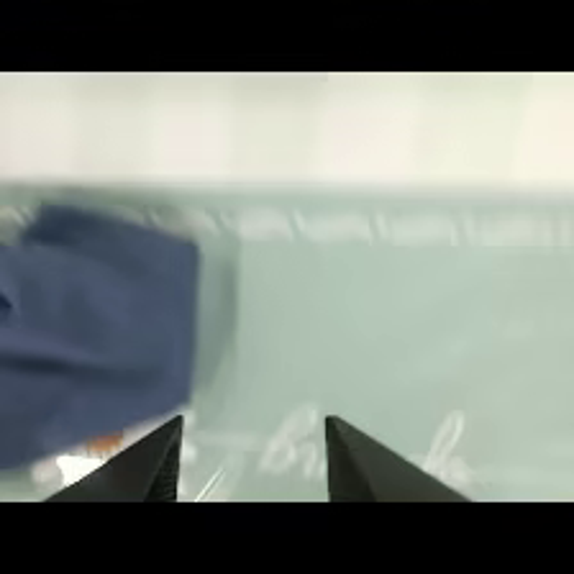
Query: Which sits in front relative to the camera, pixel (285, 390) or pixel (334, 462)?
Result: pixel (334, 462)
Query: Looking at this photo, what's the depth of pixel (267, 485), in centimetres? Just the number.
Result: 31.2
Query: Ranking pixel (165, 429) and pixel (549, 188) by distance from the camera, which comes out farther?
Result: pixel (549, 188)
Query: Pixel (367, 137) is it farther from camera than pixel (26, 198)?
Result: No.
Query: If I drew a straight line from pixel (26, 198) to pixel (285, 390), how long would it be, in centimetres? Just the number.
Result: 16.9
